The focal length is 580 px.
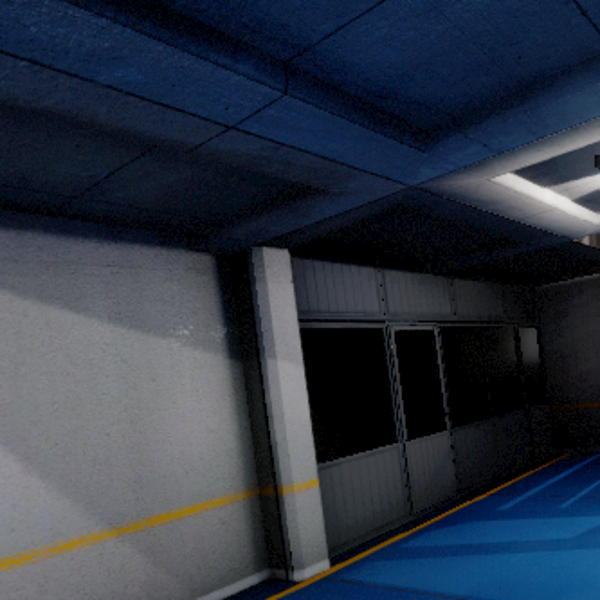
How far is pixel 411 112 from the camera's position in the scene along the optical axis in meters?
4.22

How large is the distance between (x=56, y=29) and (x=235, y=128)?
46.9 inches

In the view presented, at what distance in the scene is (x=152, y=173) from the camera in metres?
5.02

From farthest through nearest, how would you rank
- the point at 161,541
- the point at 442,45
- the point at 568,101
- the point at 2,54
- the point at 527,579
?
the point at 161,541, the point at 527,579, the point at 568,101, the point at 442,45, the point at 2,54

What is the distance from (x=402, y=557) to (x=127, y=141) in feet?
16.8

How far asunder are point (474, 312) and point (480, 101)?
6788 mm

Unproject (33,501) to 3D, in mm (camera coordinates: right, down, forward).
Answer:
(-2200, 1748, 5136)

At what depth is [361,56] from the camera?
352 cm

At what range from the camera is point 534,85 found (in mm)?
3882

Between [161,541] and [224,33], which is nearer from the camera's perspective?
[224,33]

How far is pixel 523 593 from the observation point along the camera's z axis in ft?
15.4

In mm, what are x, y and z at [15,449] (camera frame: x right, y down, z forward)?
(-2309, 1295, 5157)

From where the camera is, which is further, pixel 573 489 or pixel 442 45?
pixel 573 489

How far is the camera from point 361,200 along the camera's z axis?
18.0 feet

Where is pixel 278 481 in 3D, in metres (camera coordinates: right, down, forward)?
(-0.22, 2.09, 6.44)

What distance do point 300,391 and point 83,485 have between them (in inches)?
95.4

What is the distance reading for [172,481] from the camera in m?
5.98

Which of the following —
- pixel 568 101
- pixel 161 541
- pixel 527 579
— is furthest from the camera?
pixel 161 541

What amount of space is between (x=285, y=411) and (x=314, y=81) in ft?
12.5

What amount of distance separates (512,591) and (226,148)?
14.6 feet

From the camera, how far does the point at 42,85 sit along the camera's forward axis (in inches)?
132

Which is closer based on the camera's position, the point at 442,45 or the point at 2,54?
the point at 2,54

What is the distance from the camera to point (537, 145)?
14.7 ft
